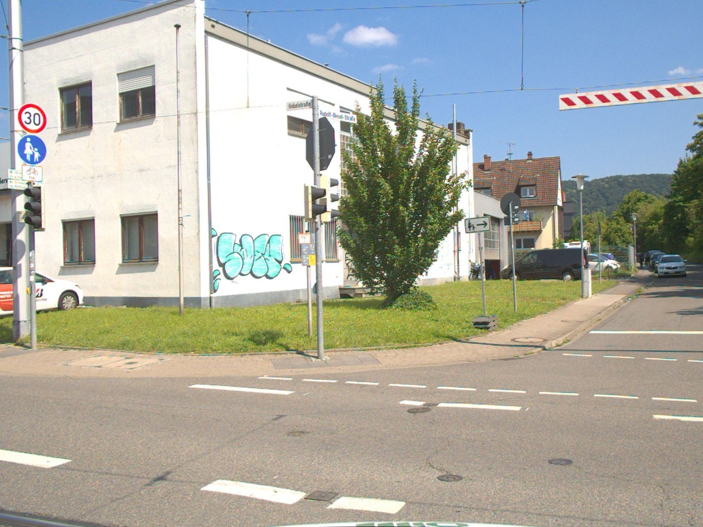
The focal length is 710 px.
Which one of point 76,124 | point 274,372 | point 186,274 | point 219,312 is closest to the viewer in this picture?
point 274,372

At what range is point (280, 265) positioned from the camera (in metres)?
23.9

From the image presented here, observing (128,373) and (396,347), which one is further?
(396,347)

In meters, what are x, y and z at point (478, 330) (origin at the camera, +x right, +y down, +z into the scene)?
(2.68, 1.35, 14.93)

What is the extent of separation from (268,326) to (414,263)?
5145 millimetres

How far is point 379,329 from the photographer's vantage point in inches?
583

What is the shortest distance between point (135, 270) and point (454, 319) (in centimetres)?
1054

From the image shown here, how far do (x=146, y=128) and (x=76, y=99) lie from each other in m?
3.59

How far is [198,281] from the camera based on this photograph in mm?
20758

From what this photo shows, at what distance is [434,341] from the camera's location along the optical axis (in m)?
13.9

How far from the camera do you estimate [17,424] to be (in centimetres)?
767

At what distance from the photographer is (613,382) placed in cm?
986

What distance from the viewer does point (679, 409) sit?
8.16 m

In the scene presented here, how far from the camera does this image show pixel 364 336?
1403 centimetres

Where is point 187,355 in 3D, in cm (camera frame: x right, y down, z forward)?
(-297, 160, 1298)

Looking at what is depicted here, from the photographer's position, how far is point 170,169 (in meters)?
21.3

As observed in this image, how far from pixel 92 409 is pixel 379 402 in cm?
340

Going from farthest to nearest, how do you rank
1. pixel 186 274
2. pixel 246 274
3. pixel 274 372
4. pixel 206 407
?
pixel 246 274 → pixel 186 274 → pixel 274 372 → pixel 206 407

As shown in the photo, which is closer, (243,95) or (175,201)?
(175,201)

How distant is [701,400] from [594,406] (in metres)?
1.44

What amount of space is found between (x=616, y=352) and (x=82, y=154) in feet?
58.9

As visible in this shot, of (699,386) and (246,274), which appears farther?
(246,274)

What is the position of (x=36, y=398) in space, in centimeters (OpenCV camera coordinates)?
(-414, 169, 946)
